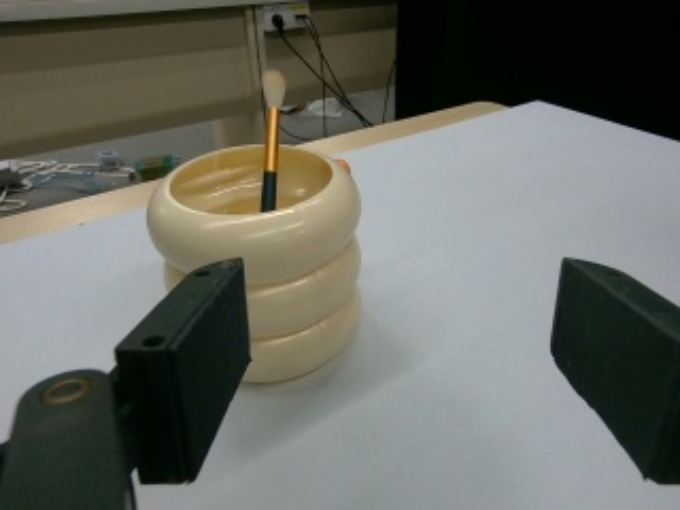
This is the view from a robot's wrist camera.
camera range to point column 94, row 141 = 1.489 m
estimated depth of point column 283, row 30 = 1.561 m
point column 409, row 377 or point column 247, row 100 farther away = point column 247, row 100
